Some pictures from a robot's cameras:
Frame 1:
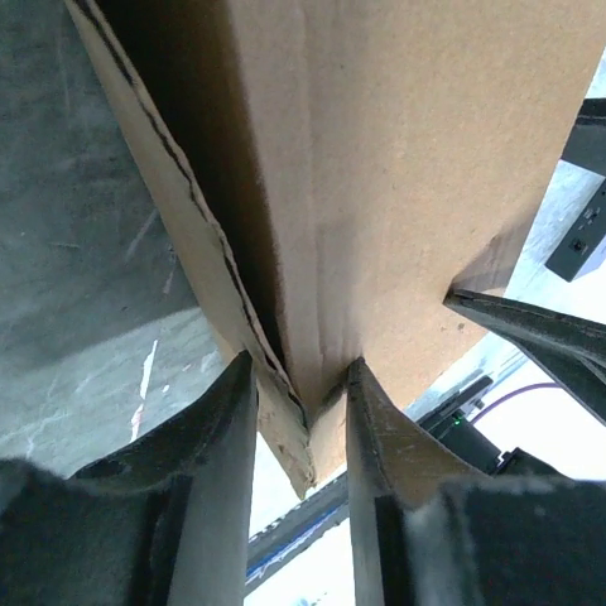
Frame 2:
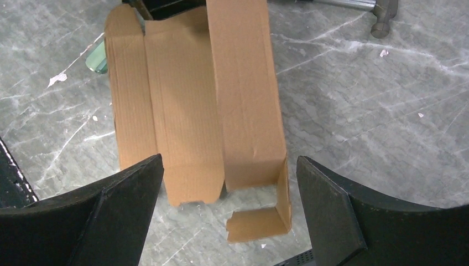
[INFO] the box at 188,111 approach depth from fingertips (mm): 127
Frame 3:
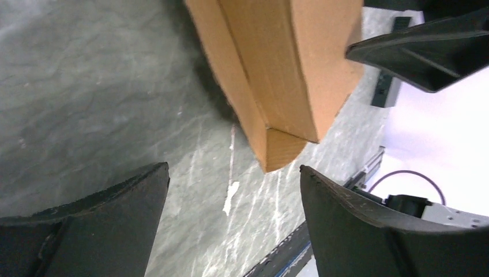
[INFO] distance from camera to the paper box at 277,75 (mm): 162
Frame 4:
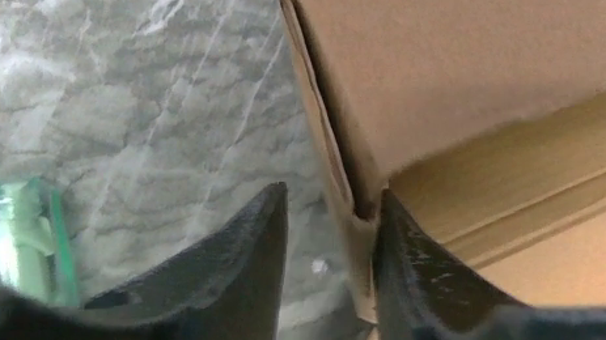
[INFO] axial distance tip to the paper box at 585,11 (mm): 27
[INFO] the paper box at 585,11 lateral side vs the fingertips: right
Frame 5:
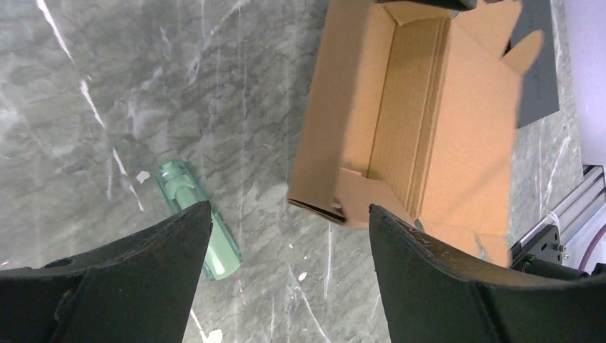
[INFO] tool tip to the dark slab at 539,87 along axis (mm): 236
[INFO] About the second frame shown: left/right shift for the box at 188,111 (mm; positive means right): -57
